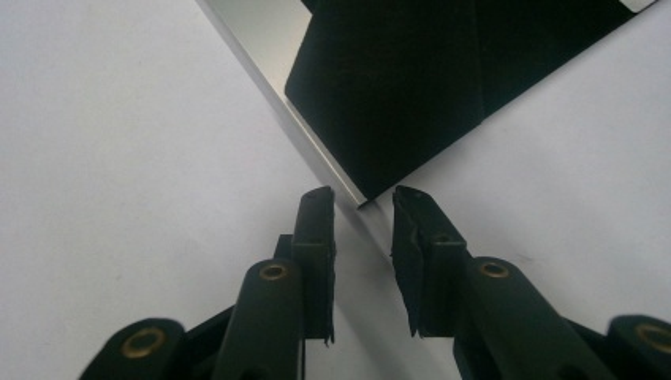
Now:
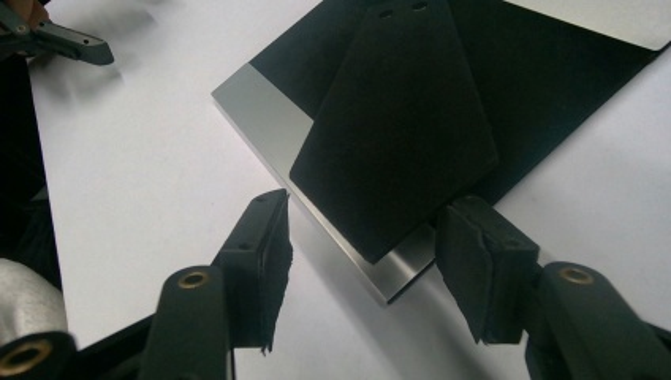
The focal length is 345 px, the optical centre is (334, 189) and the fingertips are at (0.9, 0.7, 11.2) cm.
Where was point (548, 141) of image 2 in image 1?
[530, 76]
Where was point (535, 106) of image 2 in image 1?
[527, 39]
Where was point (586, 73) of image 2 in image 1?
[576, 17]
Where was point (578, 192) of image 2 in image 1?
[542, 129]
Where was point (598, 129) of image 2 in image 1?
[573, 74]
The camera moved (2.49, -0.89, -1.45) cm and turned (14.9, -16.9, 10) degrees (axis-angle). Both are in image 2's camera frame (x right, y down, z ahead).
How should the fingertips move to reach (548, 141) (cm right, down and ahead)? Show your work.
Match in image 1: (530, 76)
Lens distortion: small
With the camera's turn undone = (530, 76) rotated by (-14.9, 16.9, -10) degrees = (653, 108)
Shift in x = 653 − 548 = 105 px
Pixels from centre = 653 − 334 = 319 px
Depth = (focal length × move right − pixels from centre × move ahead) ÷ shift = (345 × 2.49 − 319 × (-1.45)) ÷ 105 = (859.05 − (-462.55)) ÷ 105 = 1321.6 ÷ 105 = 12.6 cm
Right of the camera = (x − centre x) × depth ÷ focal length = (548 − 334) × 12.6 ÷ 345 = 7.8 cm
Down from the camera = (y − centre y) × depth ÷ focal length = (141 − 189) × 12.6 ÷ 345 = -1.8 cm
From the fingertips = (right, down, depth) − fingertips = (7.8, -1.8, 12.6) − (0.9, 0.7, 11.2) = (6.9, -2.5, 1.4) cm
Would the fingertips close on that exact spot? no
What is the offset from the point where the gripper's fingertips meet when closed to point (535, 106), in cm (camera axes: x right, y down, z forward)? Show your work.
Match in image 1: (527, 39)
Lens distortion: small
With the camera's turn undone = (527, 39) rotated by (-14.9, 16.9, -10) degrees = (633, 73)
Shift in x = 633 − 535 = 98 px
Pixels from centre = 633 − 334 = 299 px
Depth = (focal length × move right − pixels from centre × move ahead) ÷ shift = (345 × 2.49 − 299 × (-1.45)) ÷ 98 = (859.05 − (-433.55)) ÷ 98 = 1292.6 ÷ 98 = 13.2 cm
Right of the camera = (x − centre x) × depth ÷ focal length = (535 − 334) × 13.2 ÷ 345 = 7.7 cm
Down from the camera = (y − centre y) × depth ÷ focal length = (106 − 189) × 13.2 ÷ 345 = -3.2 cm
From the fingertips = (right, down, depth) − fingertips = (7.7, -3.2, 13.2) − (0.9, 0.7, 11.2) = (6.8, -3.9, 2.0) cm
Would the fingertips close on that exact spot? no
